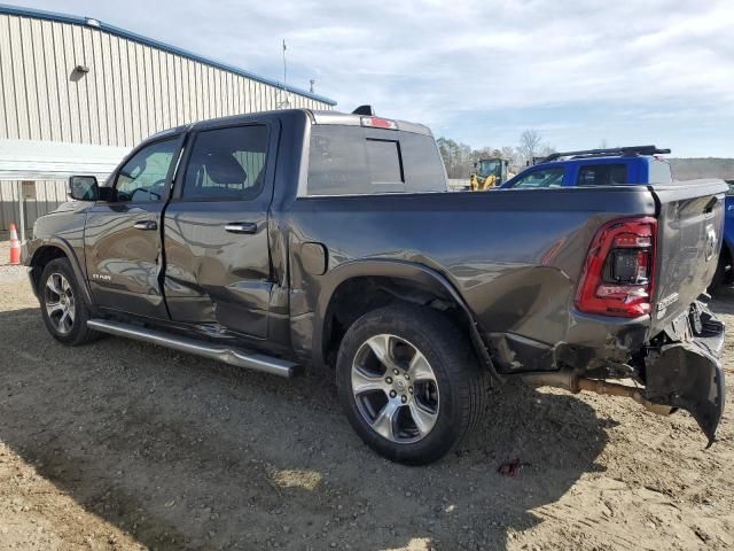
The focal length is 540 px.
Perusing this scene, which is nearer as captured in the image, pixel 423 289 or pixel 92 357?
pixel 423 289

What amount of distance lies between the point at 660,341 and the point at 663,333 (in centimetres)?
4

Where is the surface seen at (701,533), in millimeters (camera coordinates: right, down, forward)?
(1520, 1170, 2465)

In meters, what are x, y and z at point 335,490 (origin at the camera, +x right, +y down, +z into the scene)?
(-0.17, 1.13, 2.84)

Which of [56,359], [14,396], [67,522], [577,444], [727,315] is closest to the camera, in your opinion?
[67,522]

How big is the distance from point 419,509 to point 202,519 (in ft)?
3.45

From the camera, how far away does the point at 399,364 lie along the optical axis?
307cm

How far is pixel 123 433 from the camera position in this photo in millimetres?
3475

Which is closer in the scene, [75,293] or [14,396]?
[14,396]

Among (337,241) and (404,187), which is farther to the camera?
(404,187)

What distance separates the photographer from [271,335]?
3.51 meters

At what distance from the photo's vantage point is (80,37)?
51.8ft

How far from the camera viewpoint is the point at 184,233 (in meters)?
3.85

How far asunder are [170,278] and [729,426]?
3.96 m

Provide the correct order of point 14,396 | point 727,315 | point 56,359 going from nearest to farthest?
point 14,396
point 56,359
point 727,315

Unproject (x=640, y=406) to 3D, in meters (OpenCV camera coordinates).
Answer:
(1.93, 0.92, 3.82)

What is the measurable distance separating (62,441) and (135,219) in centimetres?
169

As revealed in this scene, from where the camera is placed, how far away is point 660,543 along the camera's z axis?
2.40 meters

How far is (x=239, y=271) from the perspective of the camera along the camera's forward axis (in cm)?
353

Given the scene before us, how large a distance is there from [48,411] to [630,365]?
372 cm

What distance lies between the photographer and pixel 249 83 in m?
21.2

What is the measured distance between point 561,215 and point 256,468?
6.93ft

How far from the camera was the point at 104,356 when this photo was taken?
4875 mm
